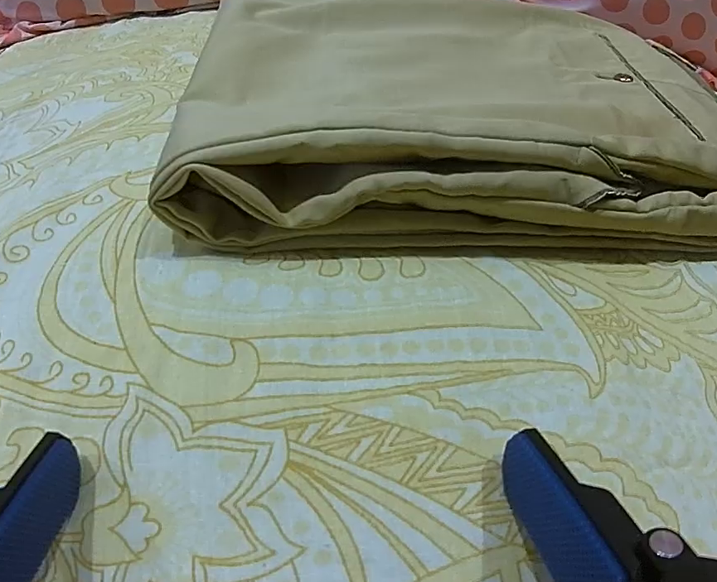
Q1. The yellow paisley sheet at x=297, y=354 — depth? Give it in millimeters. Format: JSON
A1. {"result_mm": 143}

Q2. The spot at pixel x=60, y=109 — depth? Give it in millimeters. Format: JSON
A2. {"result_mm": 229}

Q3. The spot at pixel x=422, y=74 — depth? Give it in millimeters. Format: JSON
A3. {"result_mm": 218}

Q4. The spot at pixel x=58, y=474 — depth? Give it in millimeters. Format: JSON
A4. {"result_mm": 92}

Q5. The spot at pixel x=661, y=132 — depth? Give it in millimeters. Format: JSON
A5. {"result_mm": 201}

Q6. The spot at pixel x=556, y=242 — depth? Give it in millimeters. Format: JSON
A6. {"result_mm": 185}

